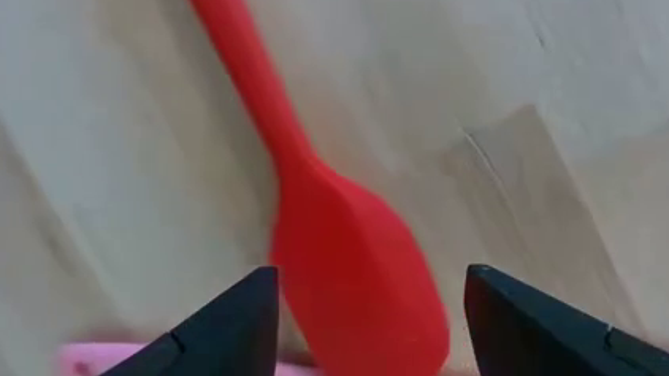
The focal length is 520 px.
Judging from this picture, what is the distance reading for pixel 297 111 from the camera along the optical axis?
0.465 ft

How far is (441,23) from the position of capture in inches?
5.32

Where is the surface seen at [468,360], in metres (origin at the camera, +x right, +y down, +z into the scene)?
(0.038, 0.049, 0.146)

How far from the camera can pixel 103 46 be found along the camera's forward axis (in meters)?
0.146

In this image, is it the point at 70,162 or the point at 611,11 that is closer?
the point at 611,11

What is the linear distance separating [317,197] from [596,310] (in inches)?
3.24

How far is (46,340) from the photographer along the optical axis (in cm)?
16.0

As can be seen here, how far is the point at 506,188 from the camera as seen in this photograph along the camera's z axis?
0.455 ft

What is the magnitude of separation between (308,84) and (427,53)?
32 mm

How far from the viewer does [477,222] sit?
14.1 cm

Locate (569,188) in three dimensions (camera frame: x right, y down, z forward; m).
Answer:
(0.062, 0.000, 0.137)

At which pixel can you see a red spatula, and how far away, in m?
(344, 280), 0.142 m

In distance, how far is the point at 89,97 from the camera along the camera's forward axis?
0.148 meters

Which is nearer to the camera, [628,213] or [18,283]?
[628,213]

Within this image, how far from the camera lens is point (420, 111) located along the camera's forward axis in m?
0.138

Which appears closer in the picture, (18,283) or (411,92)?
(411,92)

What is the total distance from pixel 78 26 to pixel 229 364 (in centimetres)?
11.8

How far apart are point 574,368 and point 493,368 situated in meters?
0.025
